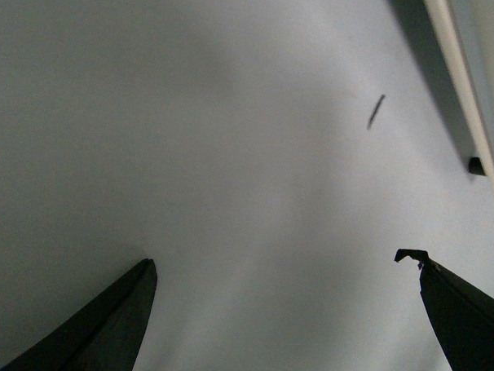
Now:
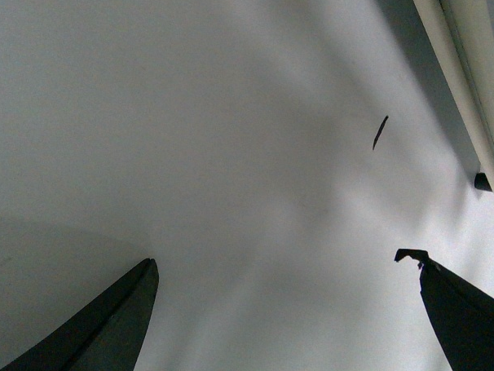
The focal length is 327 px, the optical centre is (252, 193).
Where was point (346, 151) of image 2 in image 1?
[341, 129]
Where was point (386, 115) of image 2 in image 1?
[383, 94]
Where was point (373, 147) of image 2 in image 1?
[369, 127]
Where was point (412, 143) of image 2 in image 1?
[407, 124]
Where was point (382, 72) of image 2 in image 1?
[379, 48]
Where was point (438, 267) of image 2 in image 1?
on the gripper
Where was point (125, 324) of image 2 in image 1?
on the gripper
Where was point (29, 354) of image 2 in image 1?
on the gripper
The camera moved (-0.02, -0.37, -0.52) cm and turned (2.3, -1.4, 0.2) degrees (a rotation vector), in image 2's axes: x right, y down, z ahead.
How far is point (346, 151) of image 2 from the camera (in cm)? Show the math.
Same point in image 1: (341, 129)
Lens distortion: small
Corrected for the turn = (341, 129) rotated by (-2.3, 1.4, -0.2) degrees = (349, 142)
Disparity in y = 142 - 151 = -9 px, too small to triangulate
Estimated depth ≈ 16.2 cm
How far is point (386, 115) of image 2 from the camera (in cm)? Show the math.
Same point in image 1: (383, 94)
Lens distortion: small
Corrected for the turn = (383, 94) rotated by (-2.3, 1.4, -0.2) degrees = (390, 107)
Disparity in y = 107 - 115 = -8 px, too small to triangulate
Estimated depth ≈ 18.2 cm
